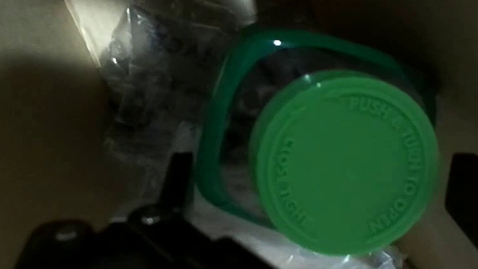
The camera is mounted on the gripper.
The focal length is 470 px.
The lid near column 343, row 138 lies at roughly 13.9 centimeters from the camera.
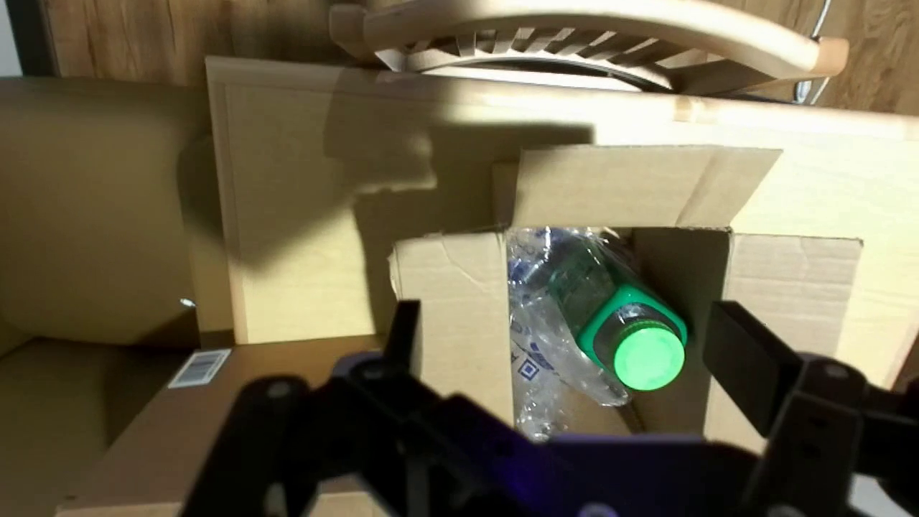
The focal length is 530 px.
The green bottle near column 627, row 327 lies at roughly 43.4 centimeters from the camera.
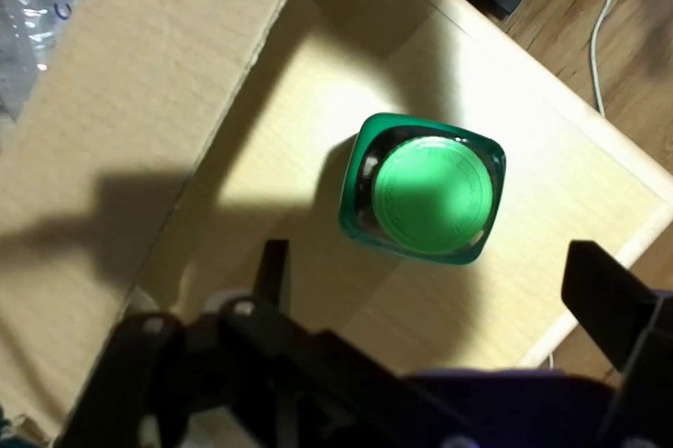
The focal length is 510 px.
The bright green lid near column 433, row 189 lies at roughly 24.1 centimeters from the camera.
